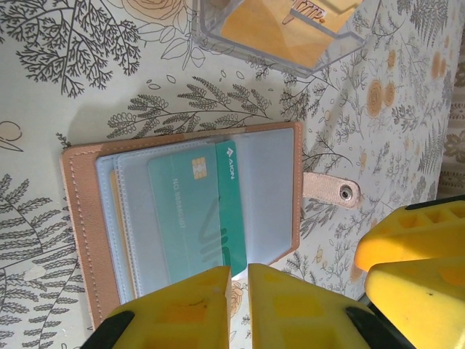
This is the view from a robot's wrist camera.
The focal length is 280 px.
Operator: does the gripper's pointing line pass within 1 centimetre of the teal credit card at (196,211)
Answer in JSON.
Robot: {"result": false}
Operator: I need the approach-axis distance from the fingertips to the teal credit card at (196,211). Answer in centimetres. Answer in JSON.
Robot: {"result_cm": 5.9}
